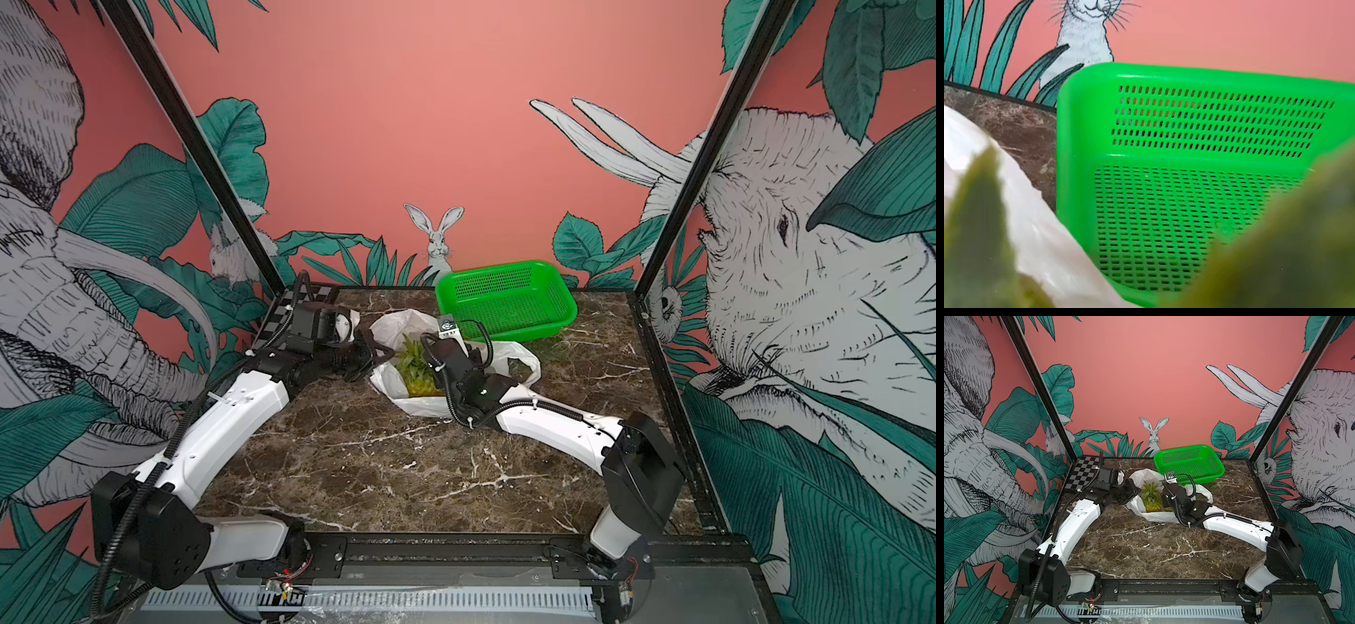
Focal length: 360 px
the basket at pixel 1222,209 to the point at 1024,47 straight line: 31.3 centimeters.
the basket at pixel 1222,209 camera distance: 44.2 centimeters.
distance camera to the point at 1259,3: 45.8 centimeters.
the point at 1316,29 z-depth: 47.4 centimeters.
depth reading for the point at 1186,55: 49.1 centimeters.
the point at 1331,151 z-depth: 50.7 centimeters.
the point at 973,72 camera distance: 50.3 centimeters.
